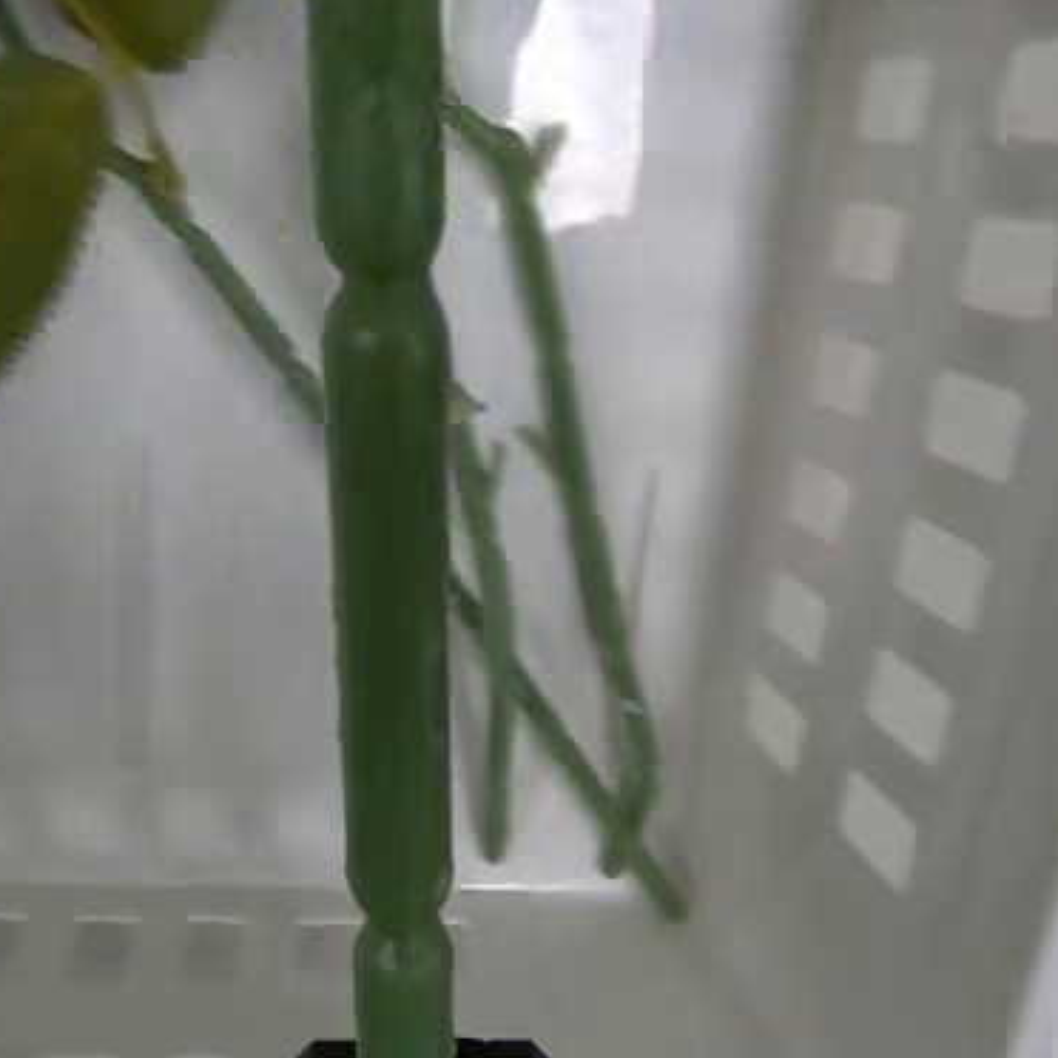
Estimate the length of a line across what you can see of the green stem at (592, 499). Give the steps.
True size ~ 14.2 cm
Edges: (501, 126), (656, 756)
Size in the image = sqrt((656 - 501)**2 + (756 - 126)**2) = 649 px
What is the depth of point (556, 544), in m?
0.24
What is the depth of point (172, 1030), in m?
0.23
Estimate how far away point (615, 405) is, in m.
0.23
